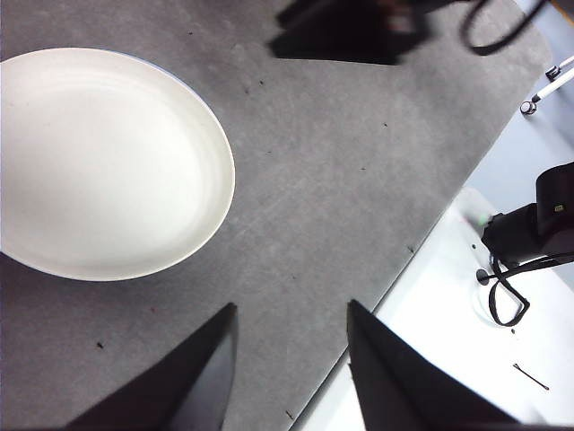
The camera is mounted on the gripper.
The distance of the point at (212,21) from the white floor seen at (439,332) is about 0.411 m.
Subtracting the depth of the point at (80,348) from that of the white floor seen at (439,332) gives 0.140 m.
Along the depth axis, the point at (521,295) lies beyond the point at (157,32) by 0.096 m.
The estimated depth of the point at (513,291) from the camera is 0.499 m.
Along the camera's viewing axis, the point at (153,250) is 0.316 m out.
The point at (152,72) is at a depth of 0.351 m.
Seen from the camera, the point at (212,21) lies at a depth of 0.440 m.
